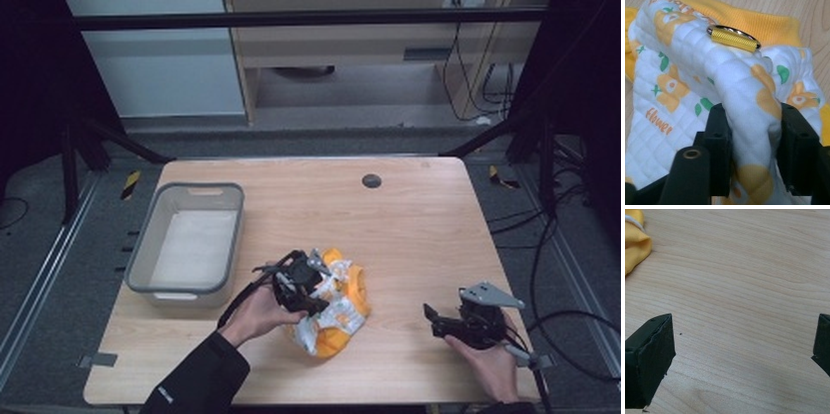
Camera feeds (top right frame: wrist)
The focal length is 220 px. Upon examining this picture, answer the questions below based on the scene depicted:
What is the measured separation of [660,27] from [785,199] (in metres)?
0.11

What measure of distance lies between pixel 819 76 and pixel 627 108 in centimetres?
15.7

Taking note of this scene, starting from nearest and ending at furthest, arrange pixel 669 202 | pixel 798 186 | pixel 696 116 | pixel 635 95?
pixel 669 202 < pixel 798 186 < pixel 696 116 < pixel 635 95

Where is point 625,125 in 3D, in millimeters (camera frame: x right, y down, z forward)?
(-78, 17, 164)

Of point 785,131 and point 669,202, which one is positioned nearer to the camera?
point 669,202

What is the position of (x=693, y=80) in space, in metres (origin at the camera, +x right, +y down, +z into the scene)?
(-0.019, -0.012, 0.123)

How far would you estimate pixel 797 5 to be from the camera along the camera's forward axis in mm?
193

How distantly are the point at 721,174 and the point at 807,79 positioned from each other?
10.6cm

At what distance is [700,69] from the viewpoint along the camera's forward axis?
0.10 m

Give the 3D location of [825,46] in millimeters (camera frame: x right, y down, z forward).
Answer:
(84, -48, 185)

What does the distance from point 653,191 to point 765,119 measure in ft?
0.15

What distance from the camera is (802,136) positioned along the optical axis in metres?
0.08

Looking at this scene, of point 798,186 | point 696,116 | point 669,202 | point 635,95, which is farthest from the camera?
point 635,95

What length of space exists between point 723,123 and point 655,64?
8.9 cm

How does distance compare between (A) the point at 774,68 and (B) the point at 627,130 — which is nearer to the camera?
(A) the point at 774,68

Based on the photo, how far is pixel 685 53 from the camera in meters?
0.11

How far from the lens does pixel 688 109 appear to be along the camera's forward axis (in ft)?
0.43

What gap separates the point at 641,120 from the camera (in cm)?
14.5

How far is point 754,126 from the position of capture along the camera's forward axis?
8.2 cm

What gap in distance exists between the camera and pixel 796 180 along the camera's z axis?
0.257 feet

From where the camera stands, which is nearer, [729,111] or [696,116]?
[729,111]

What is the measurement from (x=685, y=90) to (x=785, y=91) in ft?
0.20

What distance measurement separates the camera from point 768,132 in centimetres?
8.4
